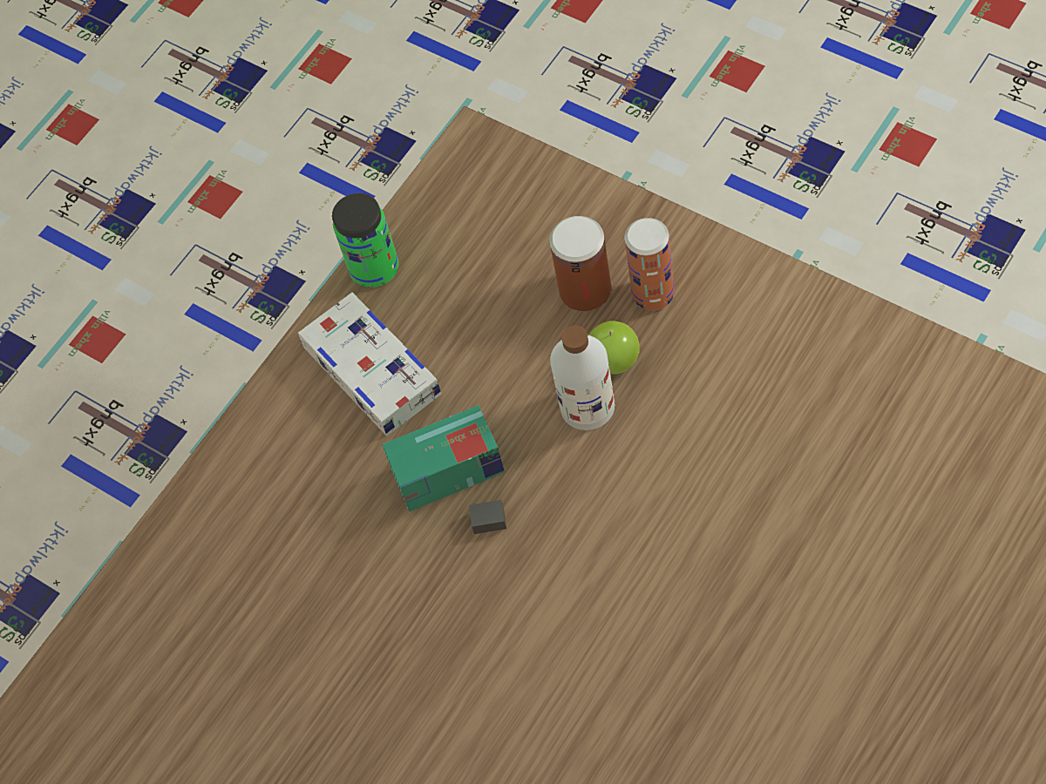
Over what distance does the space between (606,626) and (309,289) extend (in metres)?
1.208

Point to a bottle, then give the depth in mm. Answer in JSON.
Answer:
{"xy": [582, 380], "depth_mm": 2283}

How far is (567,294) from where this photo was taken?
2.440m

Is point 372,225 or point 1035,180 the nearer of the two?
point 372,225

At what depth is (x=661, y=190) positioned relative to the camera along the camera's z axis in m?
3.302

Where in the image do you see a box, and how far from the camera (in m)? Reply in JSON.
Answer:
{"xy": [444, 457], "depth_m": 2.314}

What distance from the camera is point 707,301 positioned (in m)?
2.453

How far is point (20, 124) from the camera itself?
3.536m

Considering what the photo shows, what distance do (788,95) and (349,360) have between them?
4.074ft

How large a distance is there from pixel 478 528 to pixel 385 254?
0.384 metres

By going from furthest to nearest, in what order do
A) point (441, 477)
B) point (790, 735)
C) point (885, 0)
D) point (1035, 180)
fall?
1. point (885, 0)
2. point (1035, 180)
3. point (441, 477)
4. point (790, 735)

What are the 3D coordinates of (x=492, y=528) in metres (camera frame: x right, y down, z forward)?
(-0.035, 0.161, 2.327)

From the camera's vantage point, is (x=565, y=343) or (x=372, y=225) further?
(x=372, y=225)

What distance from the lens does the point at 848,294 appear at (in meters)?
2.434

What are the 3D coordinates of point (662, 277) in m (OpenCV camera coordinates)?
(0.168, -0.139, 2.392)

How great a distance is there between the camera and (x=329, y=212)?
336.0cm

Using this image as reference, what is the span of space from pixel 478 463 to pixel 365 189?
45.41 inches

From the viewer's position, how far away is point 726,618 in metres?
2.245

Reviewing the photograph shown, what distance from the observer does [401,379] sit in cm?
240.5
